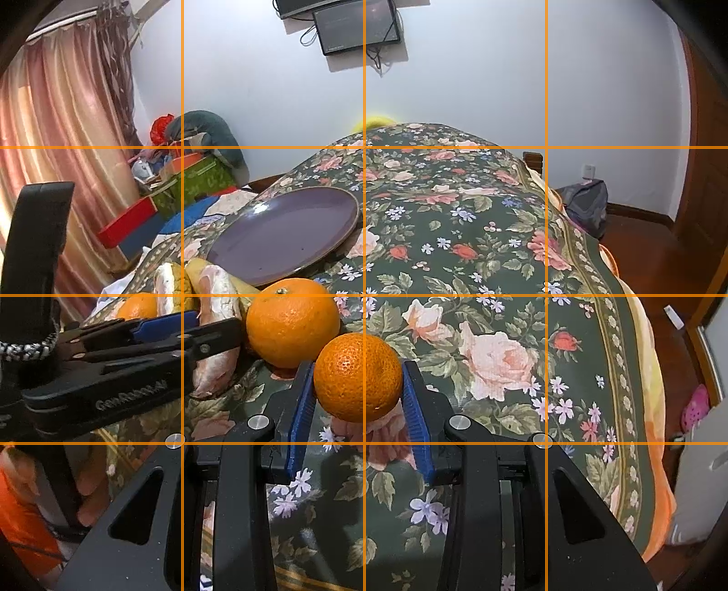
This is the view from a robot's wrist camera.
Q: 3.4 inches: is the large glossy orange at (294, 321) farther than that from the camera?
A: Yes
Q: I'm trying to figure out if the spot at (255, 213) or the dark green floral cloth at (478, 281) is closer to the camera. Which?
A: The dark green floral cloth at (478, 281)
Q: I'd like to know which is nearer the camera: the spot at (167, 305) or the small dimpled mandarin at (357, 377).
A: The small dimpled mandarin at (357, 377)
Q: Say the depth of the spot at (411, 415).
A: 3.6 inches
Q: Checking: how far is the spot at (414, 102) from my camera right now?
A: 45.9 inches
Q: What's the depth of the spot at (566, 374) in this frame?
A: 5.5 inches
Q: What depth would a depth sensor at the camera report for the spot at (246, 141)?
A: 58.6 inches
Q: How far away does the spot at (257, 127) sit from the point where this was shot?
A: 55.5 inches
